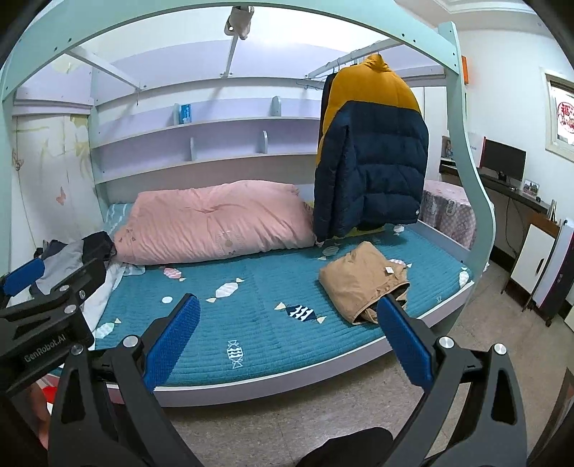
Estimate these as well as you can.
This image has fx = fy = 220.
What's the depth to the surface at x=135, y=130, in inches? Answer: That's 42.3 inches.
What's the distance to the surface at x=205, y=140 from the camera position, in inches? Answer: The depth is 49.0 inches.
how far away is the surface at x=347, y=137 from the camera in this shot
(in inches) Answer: It's about 27.7 inches away.
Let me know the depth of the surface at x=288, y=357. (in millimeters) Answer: Maybe 545 millimeters.
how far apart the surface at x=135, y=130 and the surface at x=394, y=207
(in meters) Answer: 1.585 meters or so.
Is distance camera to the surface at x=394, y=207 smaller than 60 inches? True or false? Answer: True.
